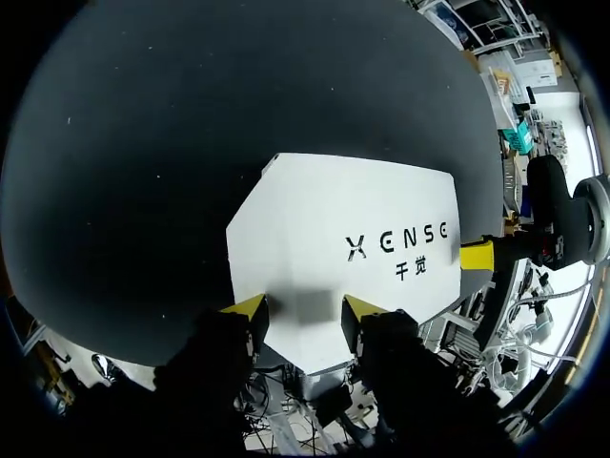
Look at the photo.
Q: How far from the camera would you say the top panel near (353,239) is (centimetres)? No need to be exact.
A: 13 centimetres
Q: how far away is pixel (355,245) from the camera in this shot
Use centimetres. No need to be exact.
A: 13 centimetres
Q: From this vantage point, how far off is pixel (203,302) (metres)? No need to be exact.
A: 0.14 metres
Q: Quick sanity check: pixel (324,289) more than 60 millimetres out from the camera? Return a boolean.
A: true
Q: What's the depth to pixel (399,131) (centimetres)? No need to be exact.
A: 19 centimetres
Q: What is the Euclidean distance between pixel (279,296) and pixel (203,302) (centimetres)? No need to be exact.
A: 7 centimetres
